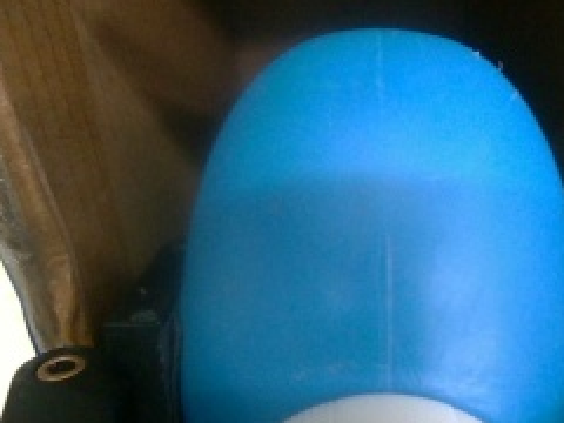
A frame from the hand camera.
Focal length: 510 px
Along the camera's viewing axis, pixel 153,144 is 0.109 meters out.
In camera coordinates, pixel 348,12 has a depth of 0.204 meters.
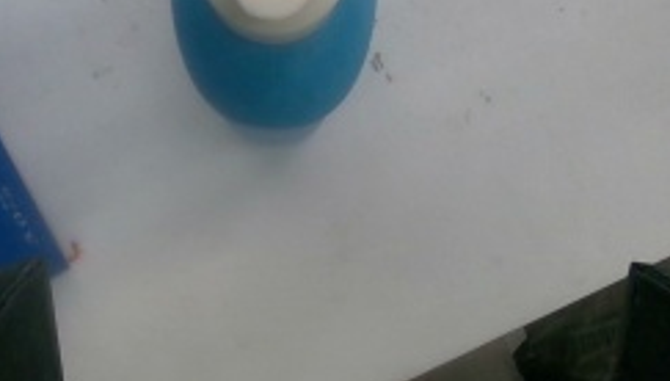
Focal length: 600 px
Along the camera's viewing axis, the bottle at 271,45 is 0.129 meters out.
In camera coordinates, pixel 260,343 has a depth of 0.323 meters.
